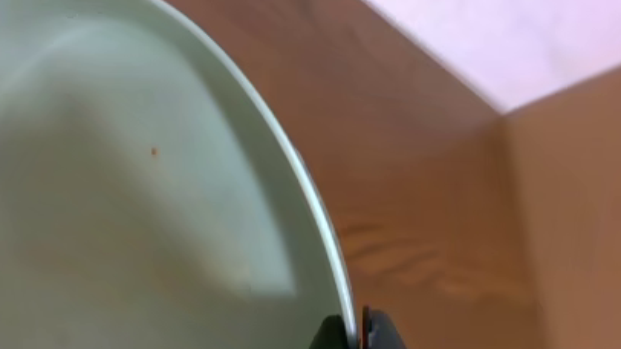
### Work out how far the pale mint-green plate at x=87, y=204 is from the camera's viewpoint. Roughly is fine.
~6 inches

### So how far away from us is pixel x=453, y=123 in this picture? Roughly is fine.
~27 inches

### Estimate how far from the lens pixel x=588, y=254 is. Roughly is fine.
~27 inches

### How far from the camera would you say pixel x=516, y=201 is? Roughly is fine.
~29 inches

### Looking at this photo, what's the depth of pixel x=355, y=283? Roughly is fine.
~17 inches

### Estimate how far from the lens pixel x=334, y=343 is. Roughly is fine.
~3 inches

